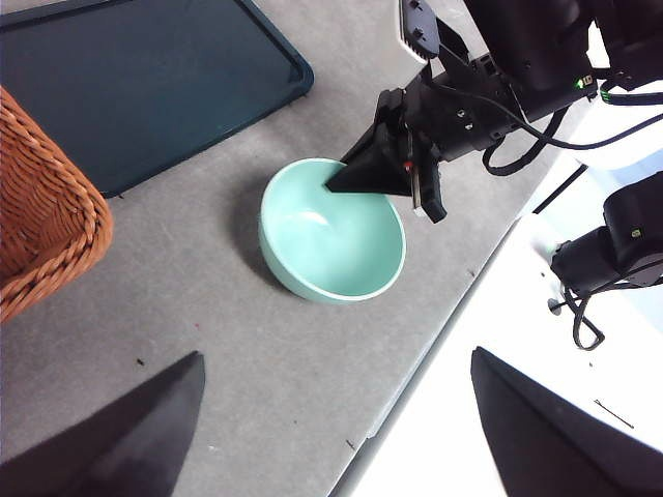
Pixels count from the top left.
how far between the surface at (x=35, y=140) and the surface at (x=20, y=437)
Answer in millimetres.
~168 millimetres
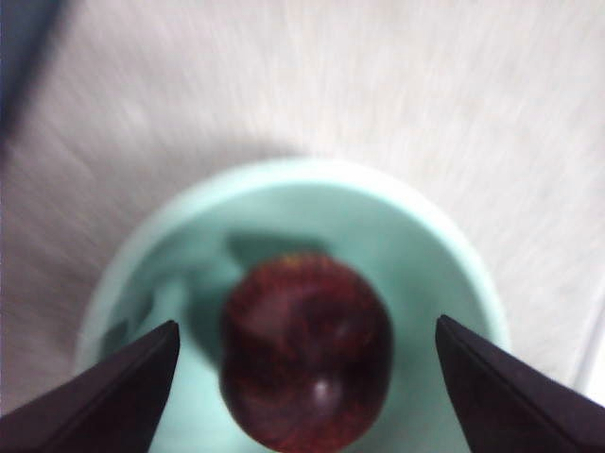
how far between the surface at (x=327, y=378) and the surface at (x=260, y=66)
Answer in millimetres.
~130 millimetres
